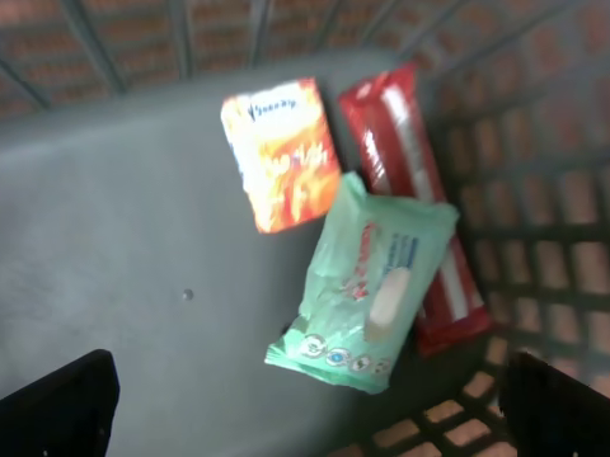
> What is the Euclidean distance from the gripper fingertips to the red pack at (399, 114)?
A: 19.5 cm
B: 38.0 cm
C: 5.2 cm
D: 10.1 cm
A
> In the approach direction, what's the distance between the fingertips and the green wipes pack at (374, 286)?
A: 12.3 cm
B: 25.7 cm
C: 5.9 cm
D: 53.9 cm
A
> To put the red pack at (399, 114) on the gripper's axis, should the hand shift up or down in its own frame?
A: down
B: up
B
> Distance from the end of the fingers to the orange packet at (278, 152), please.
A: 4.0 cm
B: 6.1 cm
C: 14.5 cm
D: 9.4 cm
C
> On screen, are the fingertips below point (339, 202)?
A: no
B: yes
B
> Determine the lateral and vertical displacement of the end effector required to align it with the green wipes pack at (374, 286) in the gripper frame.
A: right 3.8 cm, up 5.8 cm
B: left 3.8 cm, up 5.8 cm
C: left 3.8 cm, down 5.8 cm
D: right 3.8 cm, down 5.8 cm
D
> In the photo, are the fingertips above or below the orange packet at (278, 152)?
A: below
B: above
A
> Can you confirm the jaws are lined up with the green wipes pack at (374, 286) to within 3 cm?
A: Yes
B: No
B
